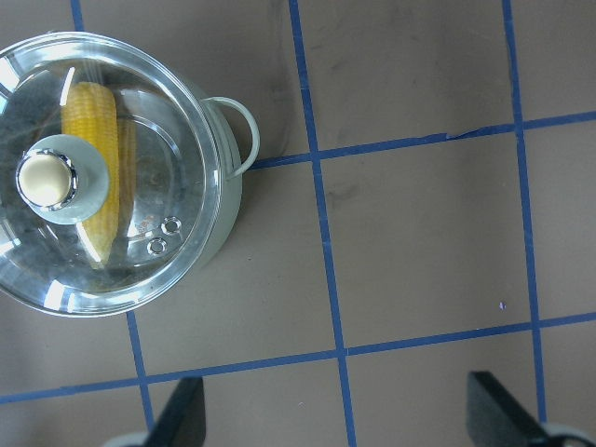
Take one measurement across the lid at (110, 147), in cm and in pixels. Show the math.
Physical size ≈ 23.3 cm
Edges: (110, 38), (110, 313)
Apparent size = 313 - 38 = 275 px
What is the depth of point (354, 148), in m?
0.494
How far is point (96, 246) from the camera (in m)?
0.398
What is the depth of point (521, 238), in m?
0.507
